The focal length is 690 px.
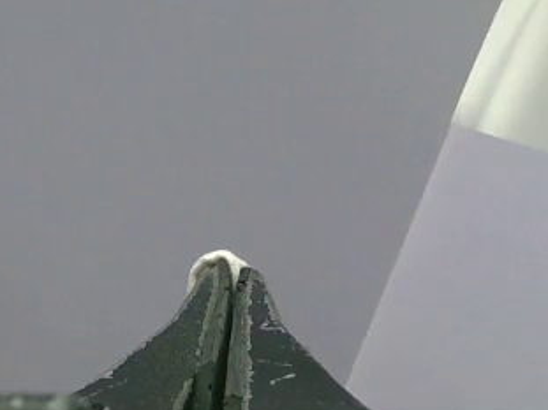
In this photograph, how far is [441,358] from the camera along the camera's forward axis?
3.373ft

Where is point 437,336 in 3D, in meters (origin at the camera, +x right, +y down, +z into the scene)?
(0.246, 0.198, 1.038)

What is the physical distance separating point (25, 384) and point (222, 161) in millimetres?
338

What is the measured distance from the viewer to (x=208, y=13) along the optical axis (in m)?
0.73

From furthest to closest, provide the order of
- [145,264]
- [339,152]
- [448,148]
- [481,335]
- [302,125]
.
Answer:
[448,148], [481,335], [339,152], [302,125], [145,264]

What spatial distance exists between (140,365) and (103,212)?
2.214 feet

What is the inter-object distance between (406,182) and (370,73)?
0.20 metres

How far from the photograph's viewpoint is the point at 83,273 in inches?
29.97

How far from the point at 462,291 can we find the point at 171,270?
44.7 centimetres

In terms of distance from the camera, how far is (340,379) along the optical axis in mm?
1127

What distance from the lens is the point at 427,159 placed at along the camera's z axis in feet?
3.44

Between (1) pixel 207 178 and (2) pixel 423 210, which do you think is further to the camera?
(2) pixel 423 210

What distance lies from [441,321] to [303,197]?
0.30 meters

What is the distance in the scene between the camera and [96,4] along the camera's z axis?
65.6 cm

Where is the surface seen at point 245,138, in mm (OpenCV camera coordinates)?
(-33, -80, 823)

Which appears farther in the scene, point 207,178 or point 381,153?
point 381,153

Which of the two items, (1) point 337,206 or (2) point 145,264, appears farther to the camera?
(1) point 337,206

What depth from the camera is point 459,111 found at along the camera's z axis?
1.13m

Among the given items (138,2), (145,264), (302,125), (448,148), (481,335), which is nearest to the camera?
(138,2)

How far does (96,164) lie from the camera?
28.33 inches

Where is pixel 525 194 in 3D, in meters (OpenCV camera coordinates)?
(0.357, -0.015, 0.980)

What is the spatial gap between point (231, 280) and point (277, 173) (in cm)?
74.4

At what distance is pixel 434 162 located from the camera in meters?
1.06
